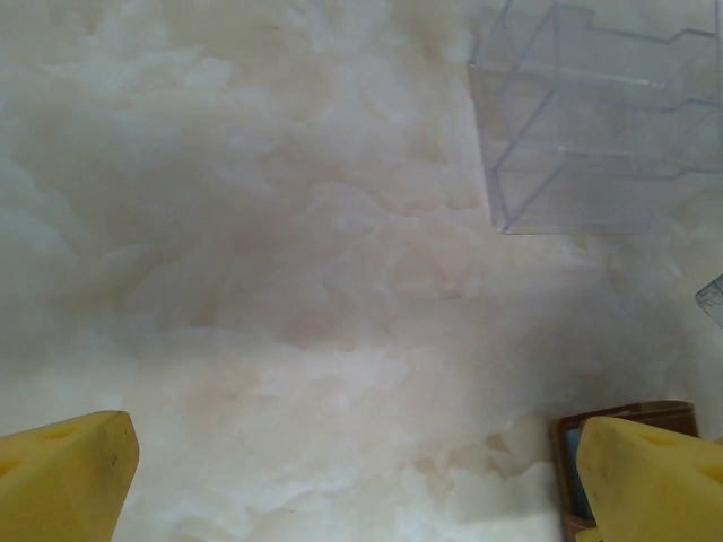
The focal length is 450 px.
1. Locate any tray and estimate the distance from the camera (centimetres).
(586, 124), 26 centimeters
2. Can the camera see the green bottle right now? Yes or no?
No
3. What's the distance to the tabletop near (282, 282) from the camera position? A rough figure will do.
About 18 centimeters
